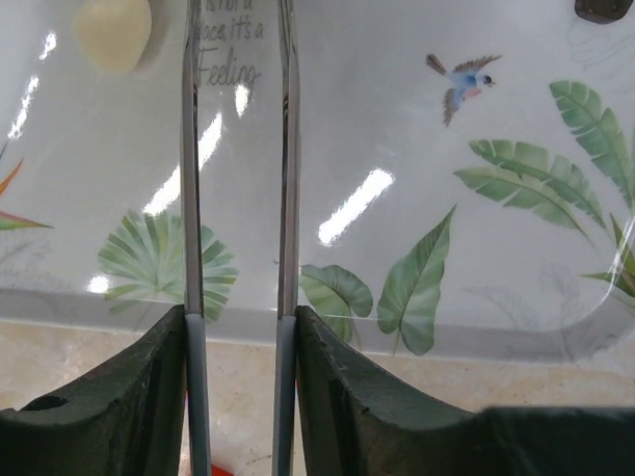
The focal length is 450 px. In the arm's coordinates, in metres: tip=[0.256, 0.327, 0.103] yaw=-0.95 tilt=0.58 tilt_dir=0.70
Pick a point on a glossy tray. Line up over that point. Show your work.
Glossy tray: at (499, 212)
Spot straight below the gripper: (255, 248)
Offset right in the picture ≈ 0.118 m
Offset up in the picture ≈ 0.020 m
Picture right, in the arm's axes = (cos(yaw), sin(yaw)) = (cos(-0.95), sin(-0.95)) = (0.582, -0.813)
Picture up, in the arm's axes = (-sin(yaw), cos(yaw)) = (0.813, 0.582)
Move = offset right × picture right + offset up × picture up = 0.118 × (0.582, -0.813) + 0.020 × (0.813, 0.582) = (0.085, -0.084) m
Goal = tip + move = (0.256, 0.327) + (0.085, -0.084) = (0.341, 0.243) m
Distance to move = √(0.085² + (-0.084)²) = 0.120 m
Lined up before moving (within 0.02 m)? 0.120 ≥ 0.02, so no
